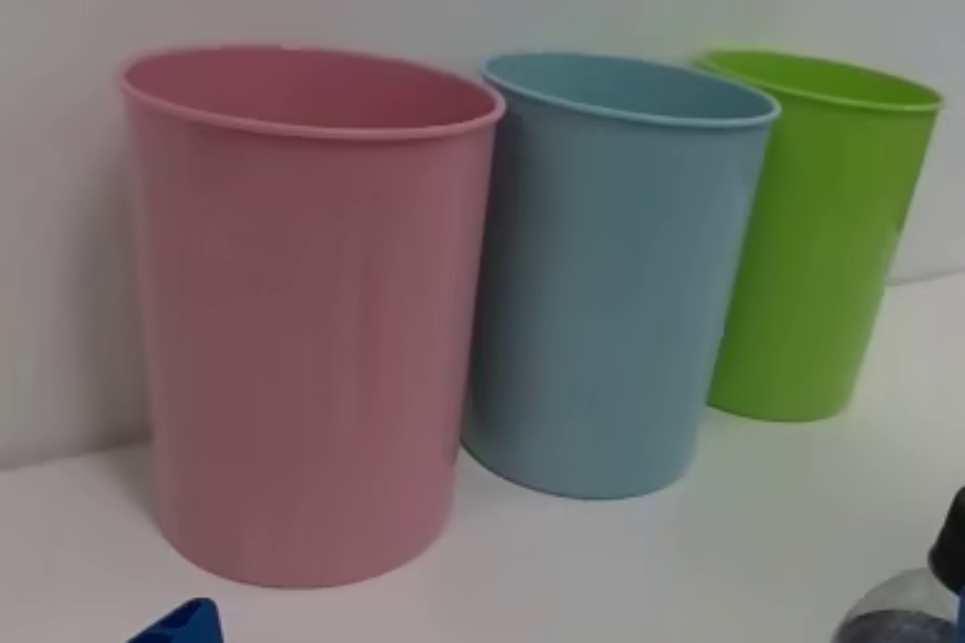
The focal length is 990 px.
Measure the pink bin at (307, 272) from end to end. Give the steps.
True size ≈ 26.6 cm
Edges: (312, 51), (312, 586)
Size in the image = 586 - 51 = 535 px
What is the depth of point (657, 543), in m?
0.540
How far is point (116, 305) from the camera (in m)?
0.521
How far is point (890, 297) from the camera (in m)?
0.929
